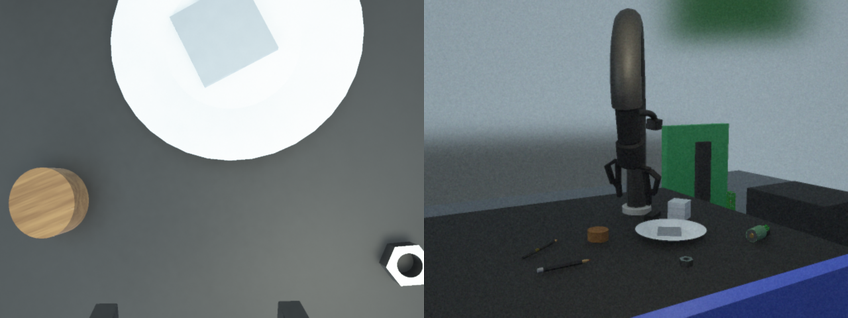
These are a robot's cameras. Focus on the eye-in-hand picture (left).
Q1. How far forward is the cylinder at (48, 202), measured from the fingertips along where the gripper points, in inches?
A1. 4.7 in.

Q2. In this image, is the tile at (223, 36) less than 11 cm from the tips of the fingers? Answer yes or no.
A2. No.

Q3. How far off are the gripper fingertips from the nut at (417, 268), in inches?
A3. 7.1 in.

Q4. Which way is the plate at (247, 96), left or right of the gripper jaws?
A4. Right.

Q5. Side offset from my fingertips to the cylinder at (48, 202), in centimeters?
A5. 10.8 cm to the left.

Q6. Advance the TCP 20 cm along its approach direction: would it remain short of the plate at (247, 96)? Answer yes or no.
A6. No.

